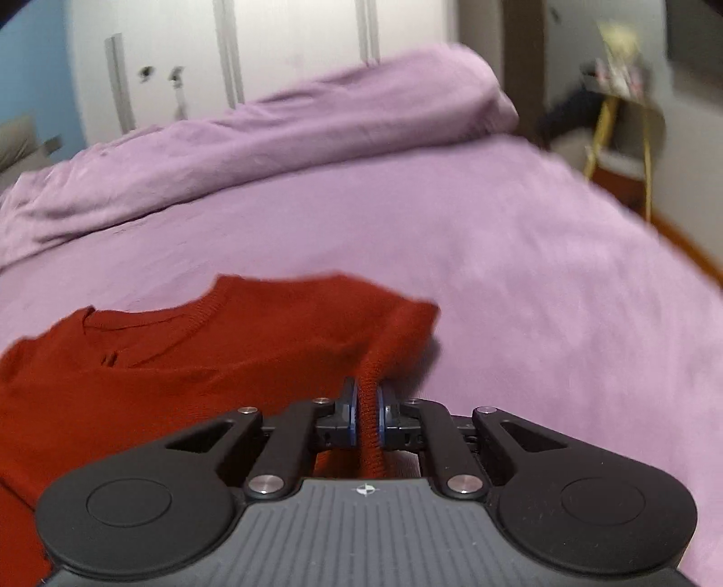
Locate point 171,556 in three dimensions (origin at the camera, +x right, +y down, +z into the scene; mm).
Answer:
(-29, 37, 33)

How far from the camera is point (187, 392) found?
6.27 inches

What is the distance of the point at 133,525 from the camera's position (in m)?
0.037

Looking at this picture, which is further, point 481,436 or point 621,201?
point 621,201

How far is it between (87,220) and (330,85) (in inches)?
24.32

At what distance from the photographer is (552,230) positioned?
297mm

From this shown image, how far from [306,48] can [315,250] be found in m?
1.840

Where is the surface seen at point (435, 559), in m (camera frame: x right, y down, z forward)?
(0.010, 0.037, 0.038)

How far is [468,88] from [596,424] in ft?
2.121

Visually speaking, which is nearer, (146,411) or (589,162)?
(146,411)

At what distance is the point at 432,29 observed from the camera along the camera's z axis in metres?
1.403

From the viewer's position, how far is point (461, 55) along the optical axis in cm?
58.7

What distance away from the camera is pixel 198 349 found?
8.37 inches

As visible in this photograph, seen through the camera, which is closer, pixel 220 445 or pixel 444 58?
pixel 220 445

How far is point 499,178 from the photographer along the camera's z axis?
0.421 m

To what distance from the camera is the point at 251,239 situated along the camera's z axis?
1.171ft

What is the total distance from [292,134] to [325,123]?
61 millimetres
